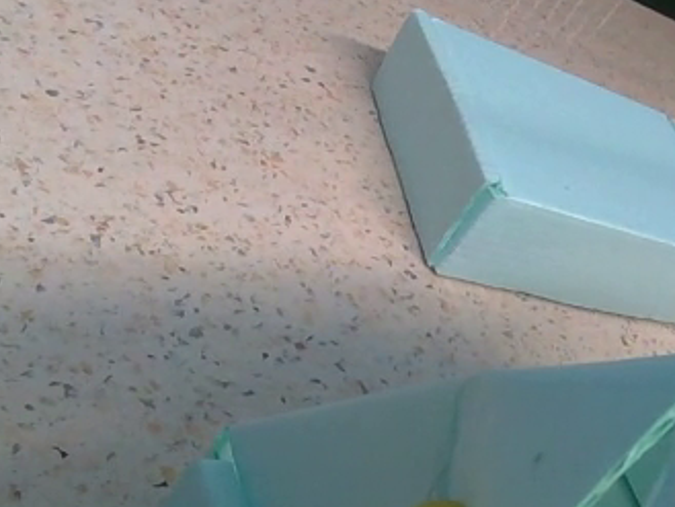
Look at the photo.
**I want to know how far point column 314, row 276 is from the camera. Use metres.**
Roughly 0.248m from the viewpoint.

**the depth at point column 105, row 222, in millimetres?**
224mm from the camera.

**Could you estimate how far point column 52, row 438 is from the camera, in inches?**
I'd say 7.0in.

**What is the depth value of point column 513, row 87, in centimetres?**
It's about 30.8cm away.

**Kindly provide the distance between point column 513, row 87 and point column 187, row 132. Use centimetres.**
The distance is about 12.6cm.

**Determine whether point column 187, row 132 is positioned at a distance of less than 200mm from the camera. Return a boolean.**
false

